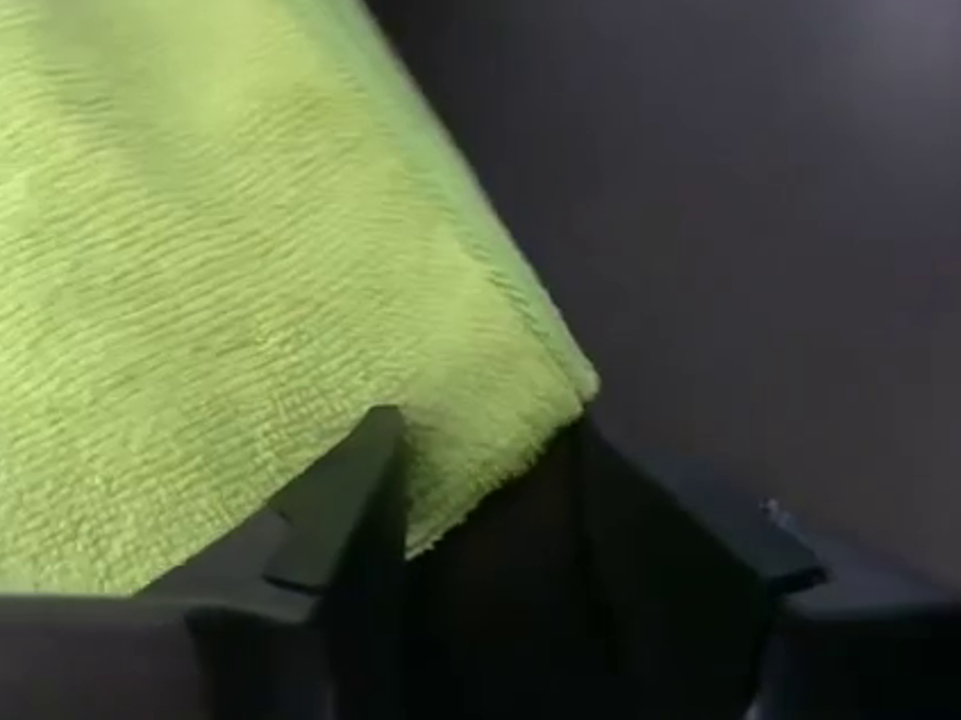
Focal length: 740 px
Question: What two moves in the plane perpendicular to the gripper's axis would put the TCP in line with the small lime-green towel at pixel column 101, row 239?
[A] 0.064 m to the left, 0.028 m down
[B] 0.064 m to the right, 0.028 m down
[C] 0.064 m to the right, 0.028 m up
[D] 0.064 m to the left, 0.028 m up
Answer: D

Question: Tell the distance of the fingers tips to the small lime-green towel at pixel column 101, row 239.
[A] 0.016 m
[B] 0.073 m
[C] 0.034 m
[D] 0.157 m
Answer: B

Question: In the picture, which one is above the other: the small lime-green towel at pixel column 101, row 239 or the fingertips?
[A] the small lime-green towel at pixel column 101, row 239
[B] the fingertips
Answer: A

